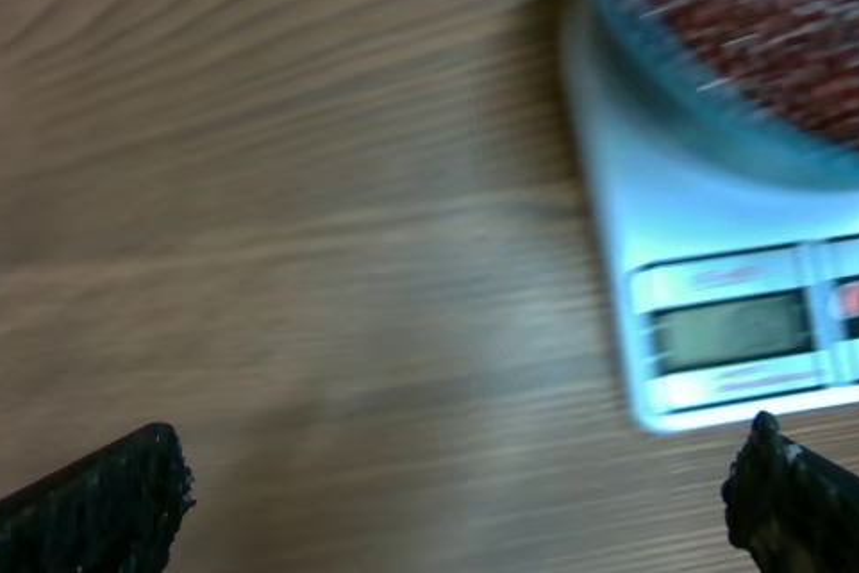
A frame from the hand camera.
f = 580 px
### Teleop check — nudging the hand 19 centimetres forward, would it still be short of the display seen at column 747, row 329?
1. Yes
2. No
2

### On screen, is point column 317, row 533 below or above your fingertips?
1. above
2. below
2

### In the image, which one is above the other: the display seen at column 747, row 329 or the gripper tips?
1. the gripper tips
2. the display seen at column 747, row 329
2

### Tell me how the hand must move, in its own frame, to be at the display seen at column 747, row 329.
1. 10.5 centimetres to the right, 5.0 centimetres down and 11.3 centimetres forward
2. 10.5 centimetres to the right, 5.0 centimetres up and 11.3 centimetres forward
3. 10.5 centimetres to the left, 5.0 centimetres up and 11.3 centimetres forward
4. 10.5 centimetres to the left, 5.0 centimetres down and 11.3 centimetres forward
1

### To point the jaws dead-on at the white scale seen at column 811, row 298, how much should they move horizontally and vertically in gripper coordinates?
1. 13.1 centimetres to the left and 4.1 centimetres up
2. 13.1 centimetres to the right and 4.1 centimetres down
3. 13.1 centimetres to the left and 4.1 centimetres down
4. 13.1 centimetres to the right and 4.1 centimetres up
2

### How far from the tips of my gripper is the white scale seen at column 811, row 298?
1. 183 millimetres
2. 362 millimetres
1

